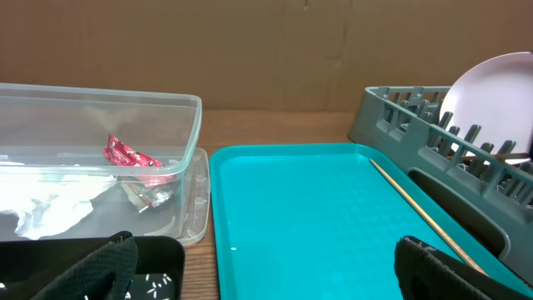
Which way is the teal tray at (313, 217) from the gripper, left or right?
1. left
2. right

2. right

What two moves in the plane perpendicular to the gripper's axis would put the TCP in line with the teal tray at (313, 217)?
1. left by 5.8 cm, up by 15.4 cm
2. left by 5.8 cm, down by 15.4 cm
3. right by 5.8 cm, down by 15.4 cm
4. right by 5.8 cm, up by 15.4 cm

3. right by 5.8 cm, down by 15.4 cm

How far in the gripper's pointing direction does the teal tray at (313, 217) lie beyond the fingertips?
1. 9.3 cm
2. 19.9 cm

2. 19.9 cm

